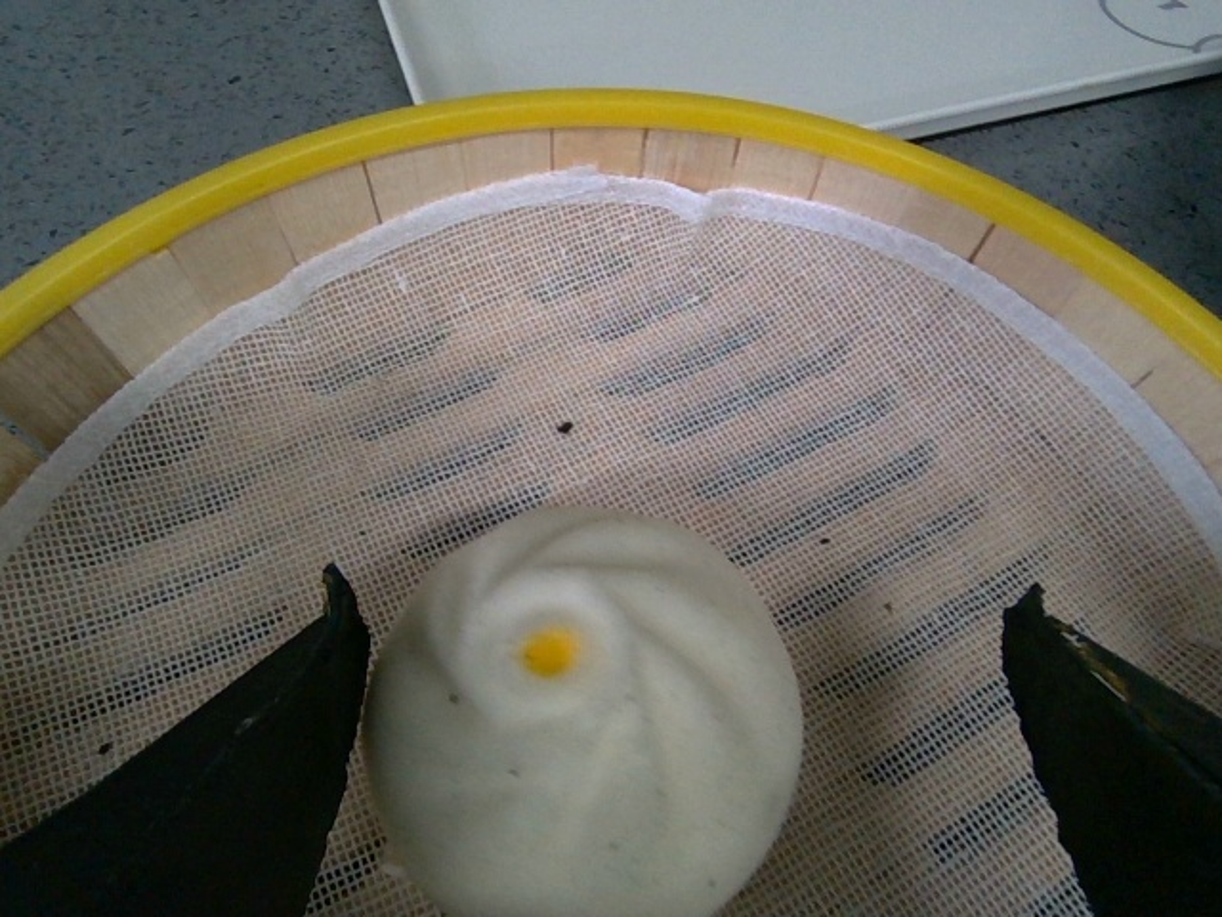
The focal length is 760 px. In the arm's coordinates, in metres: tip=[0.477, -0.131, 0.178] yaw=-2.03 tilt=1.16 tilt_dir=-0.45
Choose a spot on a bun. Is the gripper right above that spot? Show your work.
Bun: at (583, 736)
Where the gripper would land: (676, 629)
Error right in the image ≈ -0.011 m
Error up in the image ≈ -0.018 m
Image right, in the arm's axes = (cos(yaw), sin(yaw)) = (cos(-2.03), sin(-2.03)) = (-0.443, -0.896)
Image up, in the arm's axes = (-sin(yaw), cos(yaw)) = (0.896, -0.443)
Move = error right × image right + error up × image up = -0.011 × (-0.443, -0.896) + (-0.018) × (0.896, -0.443) = (-0.011, 0.018) m
New position = tip + move = (0.477, -0.131) + (-0.011, 0.018) = (0.466, -0.113) m
Length of the move = √((-0.011)² + 0.018²) = 0.021 m
Lined up (within 0.02 m)? 0.021 ≥ 0.02, so no
